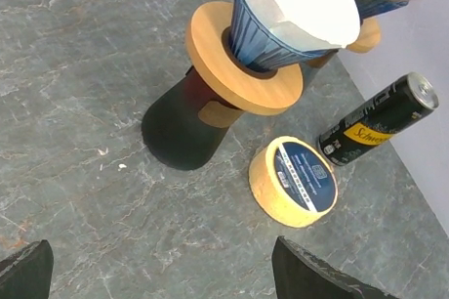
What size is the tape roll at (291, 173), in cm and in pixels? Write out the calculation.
True size ≈ 10.1 cm
Edges: (263, 150), (321, 216)
Apparent size = √((321 − 263)² + (216 − 150)²) = 88 px
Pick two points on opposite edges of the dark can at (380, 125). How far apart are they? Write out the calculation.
True size ≈ 5.4 cm
Edges: (365, 102), (389, 138)
Apparent size = √((389 − 365)² + (138 − 102)²) = 43 px
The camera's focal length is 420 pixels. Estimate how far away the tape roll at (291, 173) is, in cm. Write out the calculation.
Depth = focal length × true size ÷ apparent size = 420 × 10.1 ÷ 88 = 48.2 cm
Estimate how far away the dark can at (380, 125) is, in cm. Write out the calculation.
Depth = focal length × true size ÷ apparent size = 420 × 5.4 ÷ 43 = 52.7 cm
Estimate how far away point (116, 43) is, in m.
0.51
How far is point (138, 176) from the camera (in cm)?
44.2
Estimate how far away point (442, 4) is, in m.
0.64
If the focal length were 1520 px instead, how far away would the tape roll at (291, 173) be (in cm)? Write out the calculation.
Depth = focal length × true size ÷ apparent size = 1520 × 10.1 ÷ 88 = 174.5 cm
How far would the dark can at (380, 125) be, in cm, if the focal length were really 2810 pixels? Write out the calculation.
Depth = focal length × true size ÷ apparent size = 2810 × 5.4 ÷ 43 = 352.9 cm
